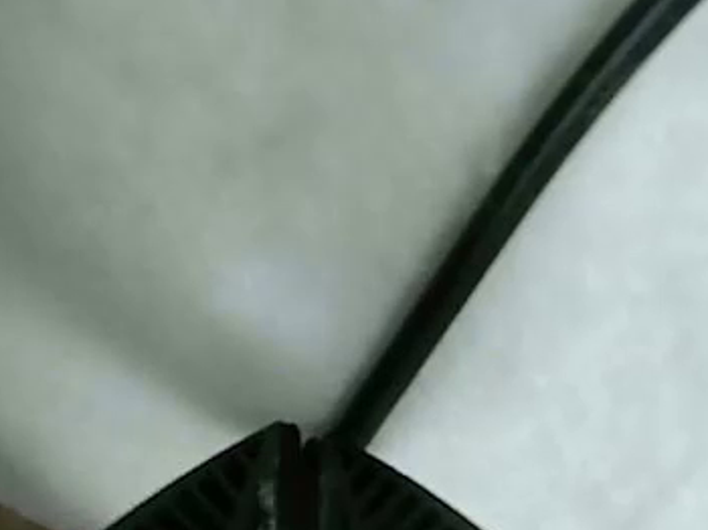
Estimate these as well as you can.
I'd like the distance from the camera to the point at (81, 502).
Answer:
About 137 mm.
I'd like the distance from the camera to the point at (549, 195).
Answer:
About 105 mm.
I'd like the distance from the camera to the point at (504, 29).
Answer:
About 97 mm.
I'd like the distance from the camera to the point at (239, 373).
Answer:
About 123 mm.
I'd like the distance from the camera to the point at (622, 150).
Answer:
About 101 mm.
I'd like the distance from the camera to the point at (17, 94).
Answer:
About 109 mm.
